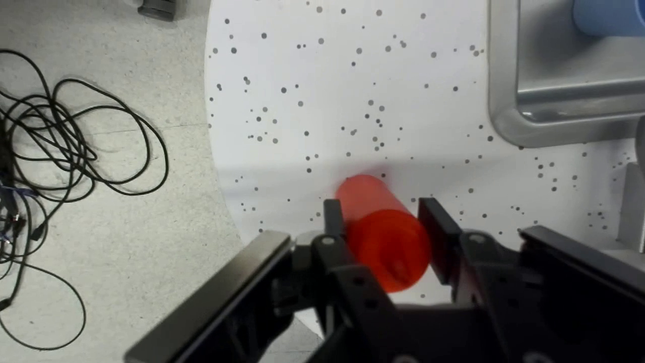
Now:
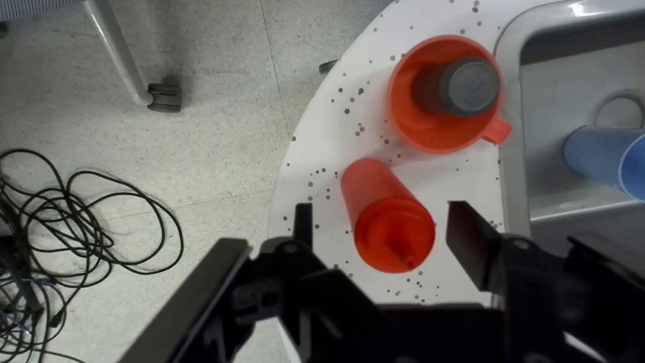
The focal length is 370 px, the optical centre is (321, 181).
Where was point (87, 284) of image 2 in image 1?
[69, 200]
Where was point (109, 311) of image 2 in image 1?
[90, 230]
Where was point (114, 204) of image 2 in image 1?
[100, 118]
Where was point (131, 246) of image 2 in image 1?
[115, 165]
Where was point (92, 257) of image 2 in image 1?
[76, 171]
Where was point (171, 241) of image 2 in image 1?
[156, 163]
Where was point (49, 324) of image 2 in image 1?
[30, 237]
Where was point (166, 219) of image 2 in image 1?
[152, 139]
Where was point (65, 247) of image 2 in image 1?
[48, 157]
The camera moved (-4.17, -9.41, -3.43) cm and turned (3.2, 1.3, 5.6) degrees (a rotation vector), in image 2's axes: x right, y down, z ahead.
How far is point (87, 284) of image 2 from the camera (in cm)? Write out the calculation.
Match in image 1: (69, 200)
Lens distortion: small
Without the rotation = (69, 200) rotated by (-3.2, -1.3, -5.6) degrees = (59, 247)
Parallax in y = 247 - 284 = -37 px
Pixels from centre = 247 - 181 = 66 px
Depth = (focal length * move down - pixels from centre * move ahead) / parallax = (370 * (-9.41) - 66 * (-3.43)) / (-37) = (-3481.7 - (-226.38)) / (-37) = -3255.32 / (-37) = 88.0 cm
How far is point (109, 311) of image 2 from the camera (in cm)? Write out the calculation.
Match in image 1: (90, 230)
Lens distortion: small
Without the rotation = (90, 230) rotated by (-3.2, -1.3, -5.6) degrees = (83, 275)
Parallax in y = 275 - 311 = -36 px
Pixels from centre = 275 - 181 = 94 px
Depth = (focal length * move down - pixels from centre * move ahead) / parallax = (370 * (-9.41) - 94 * (-3.43)) / (-36) = (-3481.7 - (-322.42)) / (-36) = -3159.28 / (-36) = 87.8 cm
